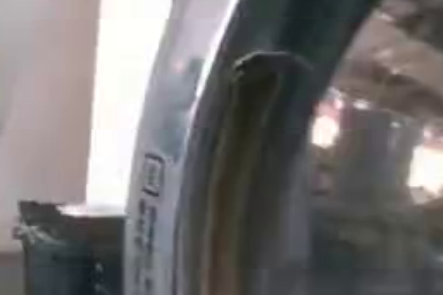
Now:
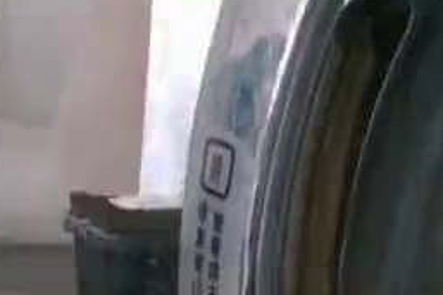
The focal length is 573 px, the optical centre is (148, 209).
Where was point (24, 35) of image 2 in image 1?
out of view
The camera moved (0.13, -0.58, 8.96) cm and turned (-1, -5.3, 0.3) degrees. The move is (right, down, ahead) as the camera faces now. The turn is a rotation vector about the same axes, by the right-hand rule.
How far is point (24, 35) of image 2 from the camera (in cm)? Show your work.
Same point in image 1: out of view, so can't triangulate
Depth by eye ≈ 170.0 cm
